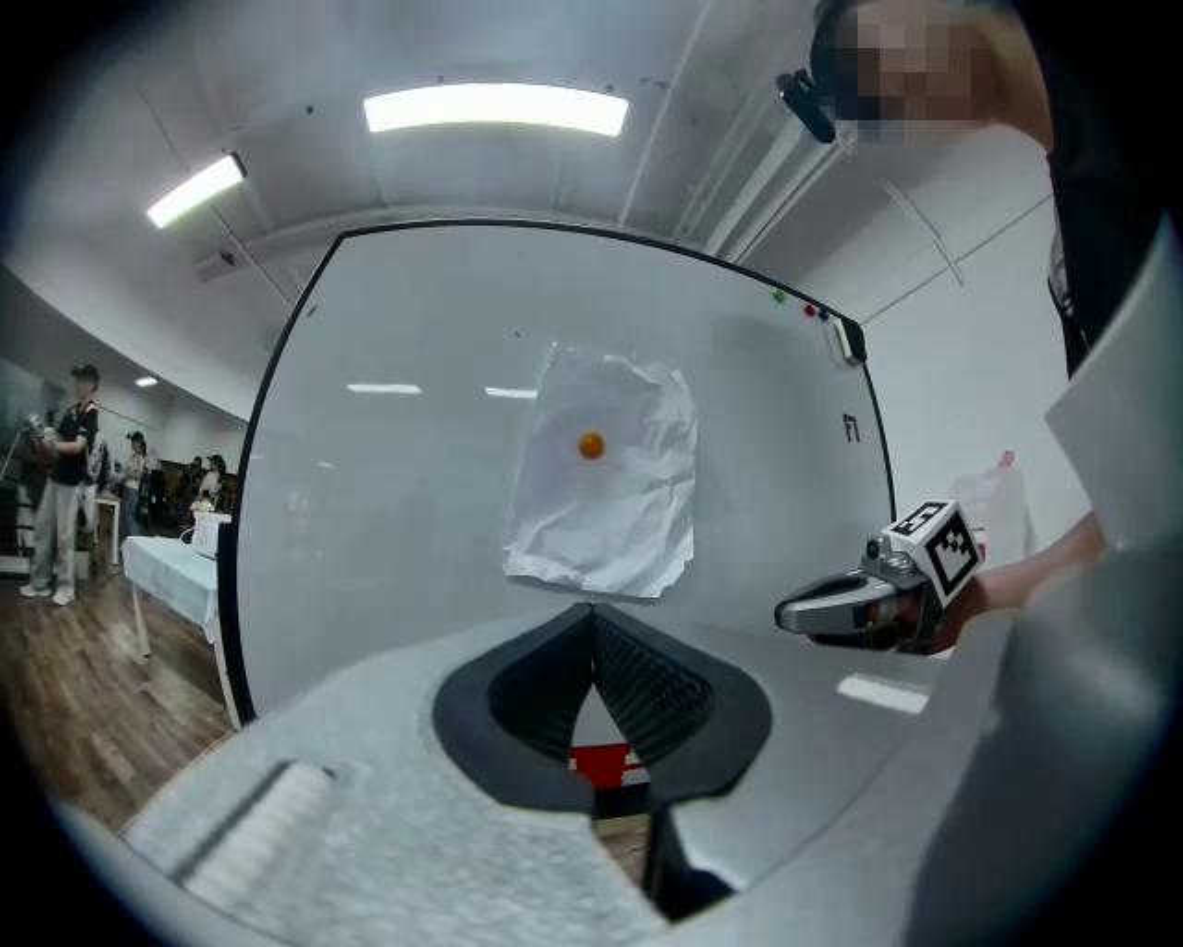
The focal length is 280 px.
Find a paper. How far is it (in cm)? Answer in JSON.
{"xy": [607, 476], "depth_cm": 33.3}
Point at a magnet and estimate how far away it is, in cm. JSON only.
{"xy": [590, 442], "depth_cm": 33.6}
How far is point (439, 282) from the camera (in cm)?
35.8
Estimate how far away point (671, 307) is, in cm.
41.1
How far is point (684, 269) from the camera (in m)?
0.438
